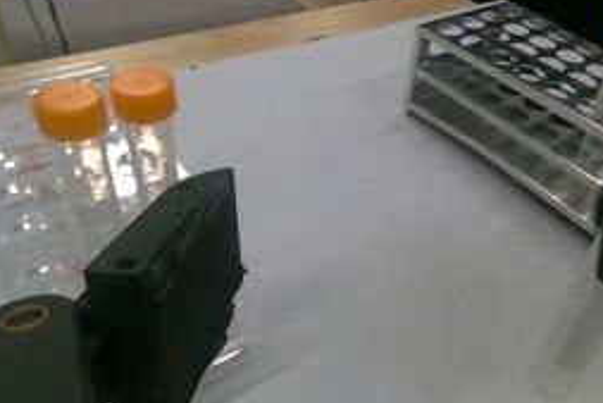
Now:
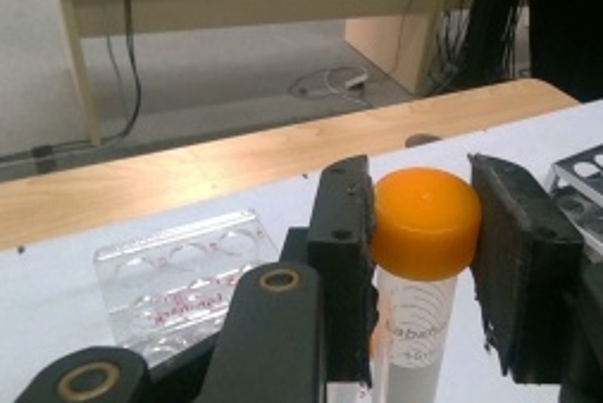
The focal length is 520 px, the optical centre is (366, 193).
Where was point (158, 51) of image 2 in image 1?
[89, 12]
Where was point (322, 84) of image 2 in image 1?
hidden
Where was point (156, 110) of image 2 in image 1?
hidden
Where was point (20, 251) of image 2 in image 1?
out of view
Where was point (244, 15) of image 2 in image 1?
out of view
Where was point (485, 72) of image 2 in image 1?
hidden
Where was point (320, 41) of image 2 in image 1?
out of view
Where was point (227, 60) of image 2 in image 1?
[162, 18]
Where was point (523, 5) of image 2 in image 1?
out of view
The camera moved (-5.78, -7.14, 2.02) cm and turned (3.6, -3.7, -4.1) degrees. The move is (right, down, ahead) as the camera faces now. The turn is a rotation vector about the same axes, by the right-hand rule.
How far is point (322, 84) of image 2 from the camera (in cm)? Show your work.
Same point in image 1: hidden, so can't triangulate
Estimated depth ≈ 198.7 cm
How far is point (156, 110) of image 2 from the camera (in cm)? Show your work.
Same point in image 1: hidden, so can't triangulate
Estimated depth ≈ 170.1 cm
